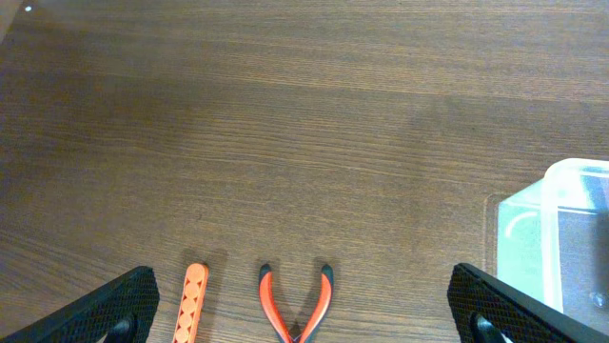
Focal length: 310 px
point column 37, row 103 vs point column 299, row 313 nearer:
Point column 299, row 313.
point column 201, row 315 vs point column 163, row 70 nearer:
Point column 201, row 315.
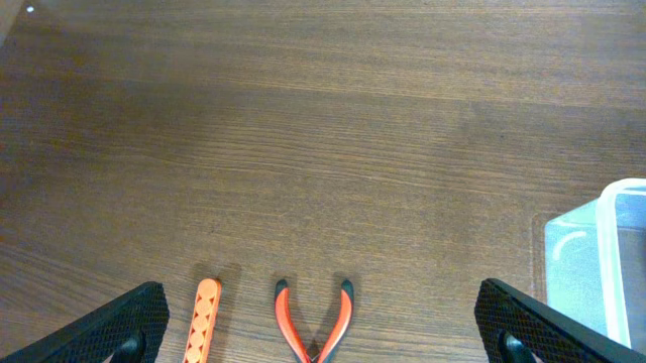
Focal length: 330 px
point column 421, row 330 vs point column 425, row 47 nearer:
Point column 421, row 330.
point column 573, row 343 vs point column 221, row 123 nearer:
Point column 573, row 343.
